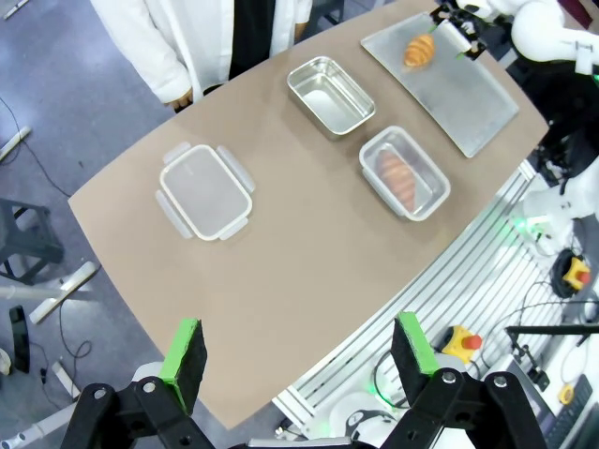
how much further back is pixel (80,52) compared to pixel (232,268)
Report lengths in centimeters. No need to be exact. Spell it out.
one hundred one centimetres
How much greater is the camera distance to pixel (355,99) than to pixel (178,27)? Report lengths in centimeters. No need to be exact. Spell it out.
seventeen centimetres
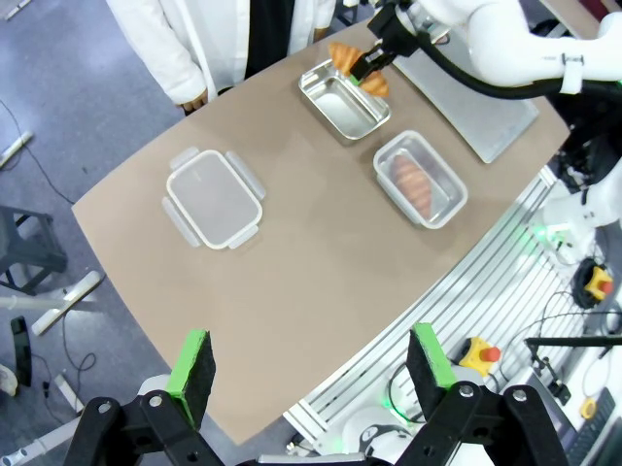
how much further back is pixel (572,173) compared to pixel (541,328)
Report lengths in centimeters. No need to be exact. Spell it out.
eighty-two centimetres
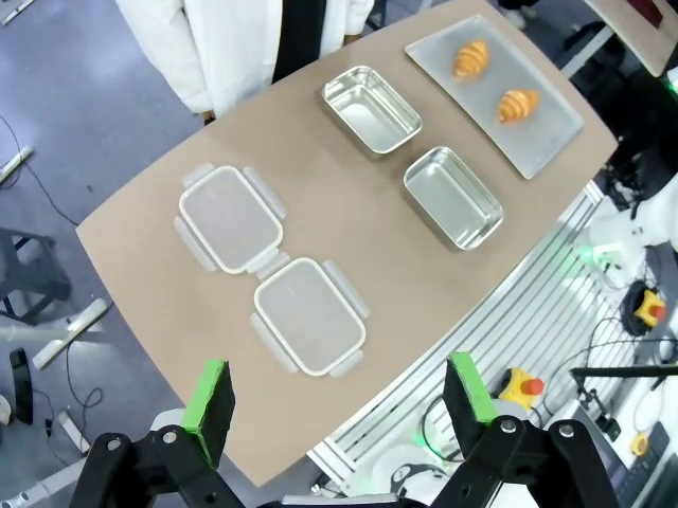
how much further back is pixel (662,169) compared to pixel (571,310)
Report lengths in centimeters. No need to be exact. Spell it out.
eighty-six centimetres
